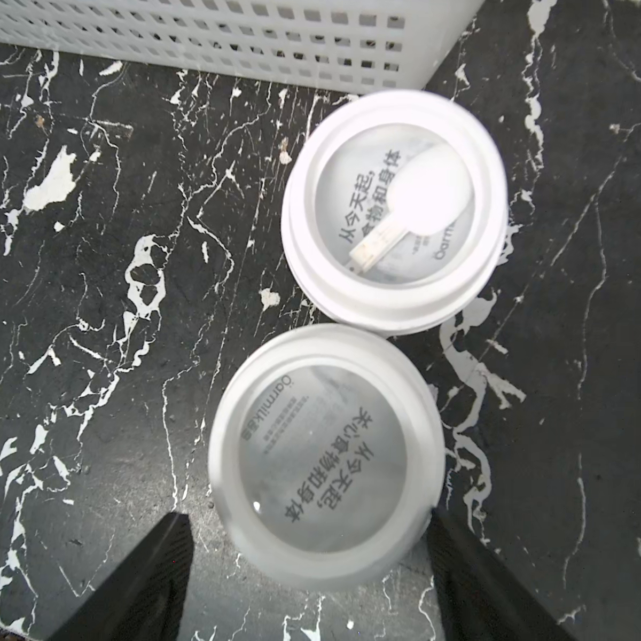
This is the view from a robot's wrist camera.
What distance lies between the white plastic basket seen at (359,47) and the tips of the gripper?
Answer: 169 millimetres
How far are the gripper fingertips from the white spoon?
Answer: 101 millimetres
